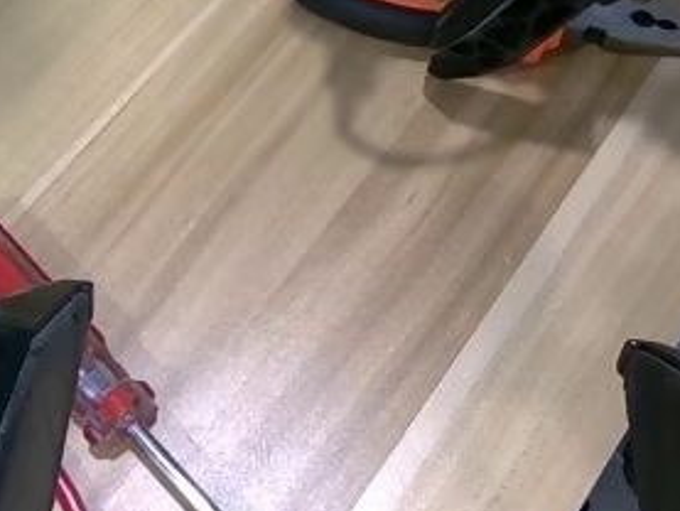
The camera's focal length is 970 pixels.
Prompt: How far does the point at 327,499 lie from the point of view of this shot? Report lengths in centimetres.
Response: 27.1

Prompt: How far does the point at 116,323 lie from the point of view of this shot? Report lengths in centimetres.
Response: 29.3

Prompt: How far does the point at 516,170 lie from the point of view of this shot? Report lengths in centimetres.
Response: 31.5

Prompt: How far does the point at 340,362 lie from the point of view of this shot? Report lengths in centimetres.
Response: 28.8

Prompt: How far does the point at 570,426 lie from the point of view of this shot? Report lengths in centimetres.
Response: 27.9

Prompt: How far does the point at 641,320 lie from the point of view of this shot? Report lengths in centimetres.
Response: 29.3

Prompt: The point at 556,219 — depth? Report lengths in centimetres.
Response: 30.7

